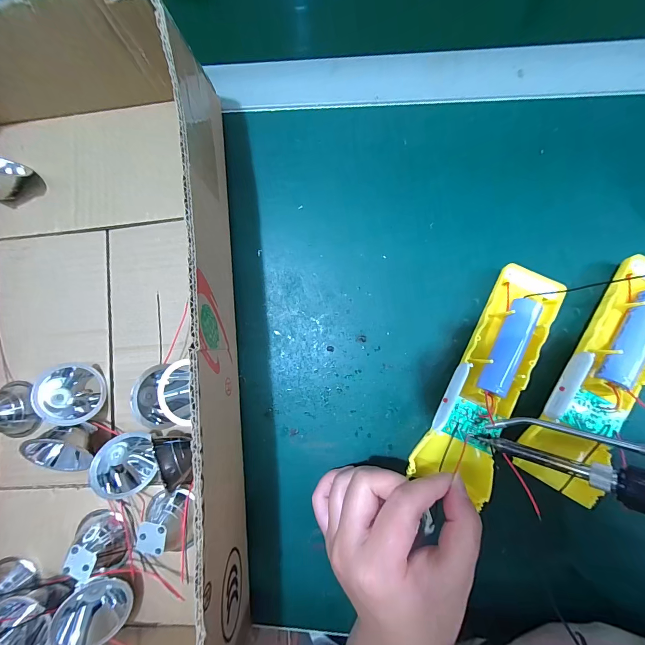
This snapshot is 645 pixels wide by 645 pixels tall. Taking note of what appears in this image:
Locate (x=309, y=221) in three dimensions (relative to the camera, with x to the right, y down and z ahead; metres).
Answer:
(-0.010, -0.081, 0.252)

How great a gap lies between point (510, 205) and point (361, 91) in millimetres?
148

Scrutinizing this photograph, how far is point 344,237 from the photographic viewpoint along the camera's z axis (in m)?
0.25

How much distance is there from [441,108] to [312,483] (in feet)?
1.01

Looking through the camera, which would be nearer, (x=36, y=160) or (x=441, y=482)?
(x=441, y=482)

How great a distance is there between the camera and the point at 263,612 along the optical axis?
23.0cm

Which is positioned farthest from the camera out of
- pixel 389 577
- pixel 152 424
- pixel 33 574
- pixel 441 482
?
pixel 33 574

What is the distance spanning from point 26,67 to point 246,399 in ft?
0.94

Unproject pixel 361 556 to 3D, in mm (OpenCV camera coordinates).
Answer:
(21, 127, 171)

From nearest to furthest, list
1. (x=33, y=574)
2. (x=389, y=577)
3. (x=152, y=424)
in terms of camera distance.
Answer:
(x=389, y=577) < (x=152, y=424) < (x=33, y=574)

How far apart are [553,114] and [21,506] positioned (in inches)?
24.41

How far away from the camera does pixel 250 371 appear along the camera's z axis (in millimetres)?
248

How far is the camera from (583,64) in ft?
0.77

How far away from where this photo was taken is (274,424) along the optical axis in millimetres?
245

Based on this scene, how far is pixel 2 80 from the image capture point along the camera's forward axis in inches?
9.07

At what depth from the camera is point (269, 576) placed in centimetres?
23.5

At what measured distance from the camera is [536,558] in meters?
0.22

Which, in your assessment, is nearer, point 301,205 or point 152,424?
point 152,424

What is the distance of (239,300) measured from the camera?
25.2 cm

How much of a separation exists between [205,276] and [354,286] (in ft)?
0.36

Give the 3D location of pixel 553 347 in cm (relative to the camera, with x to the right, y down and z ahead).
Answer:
(17.1, 1.8, 23.2)

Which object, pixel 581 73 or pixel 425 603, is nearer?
pixel 425 603

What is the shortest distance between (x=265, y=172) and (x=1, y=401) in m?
0.27
